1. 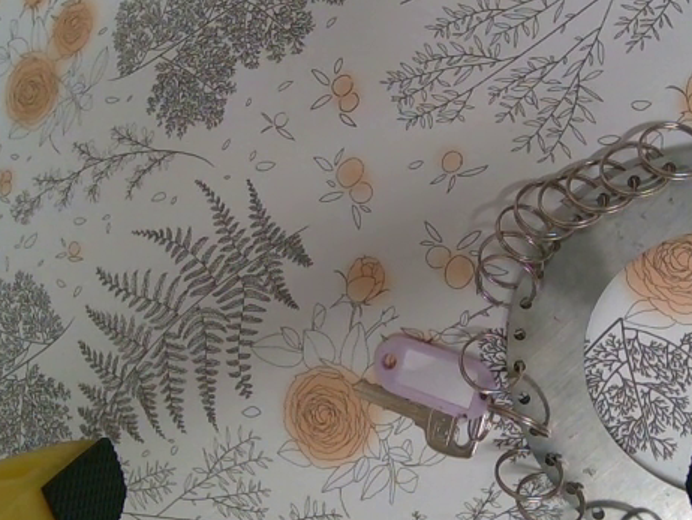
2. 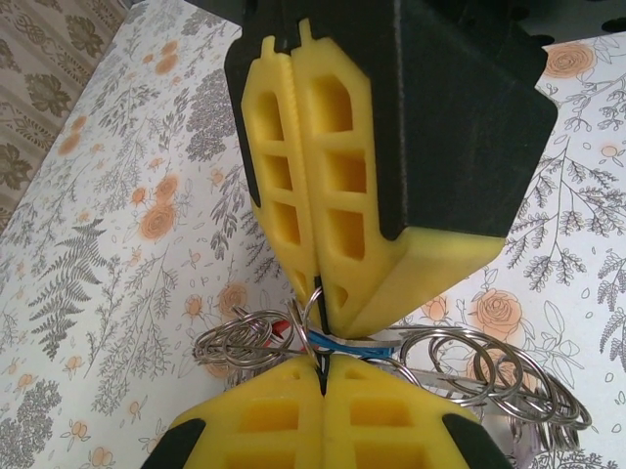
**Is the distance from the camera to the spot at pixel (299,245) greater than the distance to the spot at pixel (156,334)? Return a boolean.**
False

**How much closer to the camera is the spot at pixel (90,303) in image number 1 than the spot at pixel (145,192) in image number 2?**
12.7 cm.

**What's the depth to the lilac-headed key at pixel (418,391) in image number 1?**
22.1 cm.

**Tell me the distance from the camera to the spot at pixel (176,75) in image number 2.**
52.3 cm.

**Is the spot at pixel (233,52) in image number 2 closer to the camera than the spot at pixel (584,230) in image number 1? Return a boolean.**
True

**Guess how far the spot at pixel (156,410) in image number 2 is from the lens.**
29.4 cm.

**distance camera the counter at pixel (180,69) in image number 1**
28.1 cm.

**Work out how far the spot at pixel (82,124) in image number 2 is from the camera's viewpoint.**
55.7 cm.

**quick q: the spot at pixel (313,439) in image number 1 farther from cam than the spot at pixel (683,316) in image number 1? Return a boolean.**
True

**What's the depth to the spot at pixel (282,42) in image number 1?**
25.7 cm.

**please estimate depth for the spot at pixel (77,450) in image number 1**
8.9 cm.

